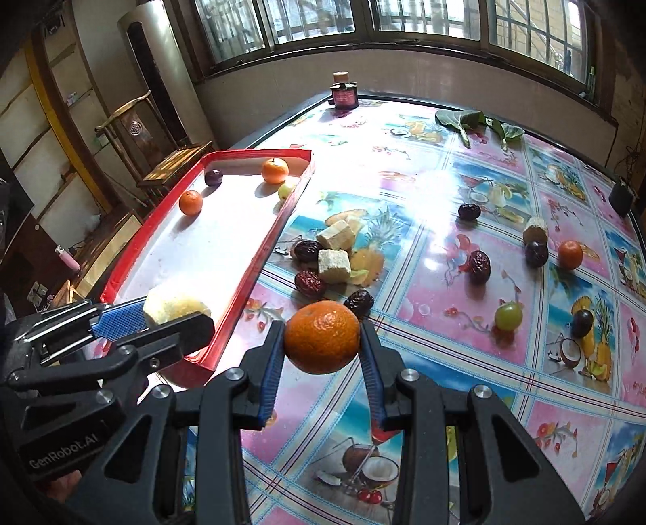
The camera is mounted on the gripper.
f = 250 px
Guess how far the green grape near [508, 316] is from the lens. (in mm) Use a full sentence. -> The green grape near [508, 316] sits 152 millimeters from the camera.
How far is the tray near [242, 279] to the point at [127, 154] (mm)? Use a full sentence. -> From the tray near [242, 279] to the point at [127, 154] it is 1813 millimeters.
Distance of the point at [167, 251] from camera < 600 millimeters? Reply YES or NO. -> YES
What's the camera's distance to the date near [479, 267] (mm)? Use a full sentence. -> As far as I can tell, the date near [479, 267] is 182 millimeters from the camera.
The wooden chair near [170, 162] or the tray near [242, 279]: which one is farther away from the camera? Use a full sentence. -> For the wooden chair near [170, 162] versus the tray near [242, 279], the deeper object is the wooden chair.
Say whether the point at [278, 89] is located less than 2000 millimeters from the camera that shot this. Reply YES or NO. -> YES
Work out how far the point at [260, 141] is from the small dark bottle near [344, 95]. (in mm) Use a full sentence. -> In the real scene, the point at [260, 141] and the small dark bottle near [344, 95] are separated by 219 millimeters, point to point.
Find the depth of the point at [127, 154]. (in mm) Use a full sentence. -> The image puts the point at [127, 154] at a depth of 1214 millimeters.
